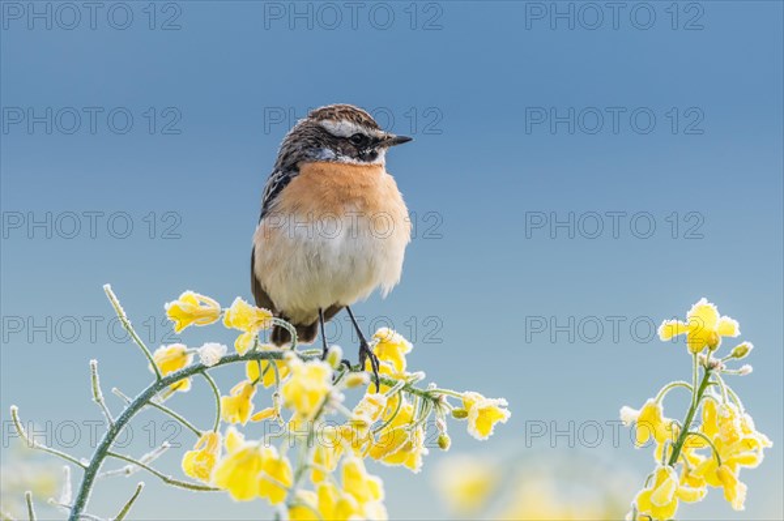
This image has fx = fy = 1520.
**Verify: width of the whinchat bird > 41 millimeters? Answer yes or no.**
Yes.

